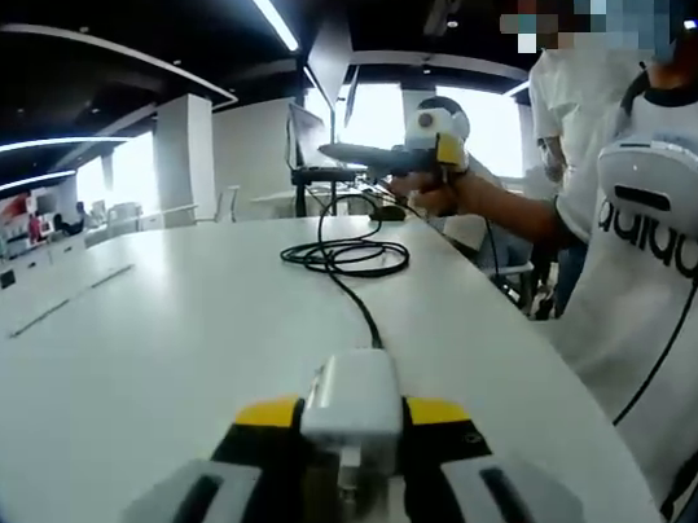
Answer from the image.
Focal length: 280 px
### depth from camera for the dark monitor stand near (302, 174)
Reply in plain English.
From where the picture was taken, the dark monitor stand near (302, 174) is about 87.5 centimetres away.

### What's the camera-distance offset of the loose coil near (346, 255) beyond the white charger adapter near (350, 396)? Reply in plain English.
The additional distance from the camera to the loose coil near (346, 255), beyond the white charger adapter near (350, 396), is 31.4 centimetres.

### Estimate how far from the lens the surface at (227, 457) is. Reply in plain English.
In camera coordinates, the surface at (227, 457) has a depth of 5.8 centimetres.

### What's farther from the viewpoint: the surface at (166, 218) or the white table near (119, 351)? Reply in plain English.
Between the white table near (119, 351) and the surface at (166, 218), the one that lies farther from the camera is the surface at (166, 218).

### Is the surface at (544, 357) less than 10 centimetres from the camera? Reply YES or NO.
NO.

